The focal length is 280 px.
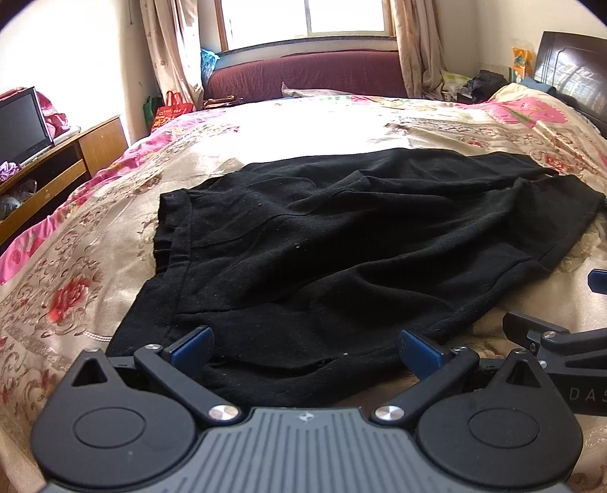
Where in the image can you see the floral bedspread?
(76, 273)

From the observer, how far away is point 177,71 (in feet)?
5.484

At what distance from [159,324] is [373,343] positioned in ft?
0.536

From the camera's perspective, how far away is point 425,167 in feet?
1.455

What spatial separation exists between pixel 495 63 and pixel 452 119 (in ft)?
5.385

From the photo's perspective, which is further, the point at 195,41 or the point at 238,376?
the point at 195,41

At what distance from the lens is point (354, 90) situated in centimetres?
180.7

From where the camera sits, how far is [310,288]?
0.230 meters

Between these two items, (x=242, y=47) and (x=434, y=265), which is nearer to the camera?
(x=434, y=265)

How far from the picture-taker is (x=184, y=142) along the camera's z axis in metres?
0.751

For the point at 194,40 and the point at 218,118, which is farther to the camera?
the point at 194,40

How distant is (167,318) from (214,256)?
0.092 metres

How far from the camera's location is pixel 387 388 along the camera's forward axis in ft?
0.532

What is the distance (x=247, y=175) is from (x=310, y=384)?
322mm

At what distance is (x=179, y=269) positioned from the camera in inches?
10.30

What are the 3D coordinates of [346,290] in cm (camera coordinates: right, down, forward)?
(3.0, 1.7, 21.5)

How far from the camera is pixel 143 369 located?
0.250ft

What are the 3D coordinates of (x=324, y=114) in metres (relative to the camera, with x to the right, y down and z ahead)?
(0.060, -0.493, 0.817)
